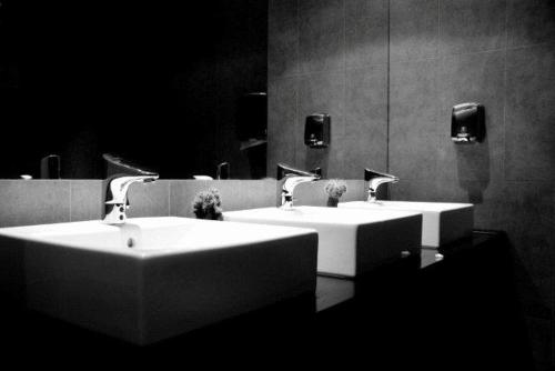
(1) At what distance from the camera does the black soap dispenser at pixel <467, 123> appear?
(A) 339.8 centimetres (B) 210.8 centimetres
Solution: A
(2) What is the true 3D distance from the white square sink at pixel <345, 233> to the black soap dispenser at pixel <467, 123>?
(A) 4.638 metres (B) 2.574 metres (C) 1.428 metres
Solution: C
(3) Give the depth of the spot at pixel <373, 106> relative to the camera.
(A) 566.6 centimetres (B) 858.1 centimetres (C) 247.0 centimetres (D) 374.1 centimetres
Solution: D
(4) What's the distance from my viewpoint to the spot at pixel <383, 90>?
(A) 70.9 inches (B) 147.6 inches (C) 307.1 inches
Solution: B
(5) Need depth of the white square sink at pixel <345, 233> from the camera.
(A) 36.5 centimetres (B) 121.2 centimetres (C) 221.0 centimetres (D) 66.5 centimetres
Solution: C
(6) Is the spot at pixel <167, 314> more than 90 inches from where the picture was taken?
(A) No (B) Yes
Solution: A
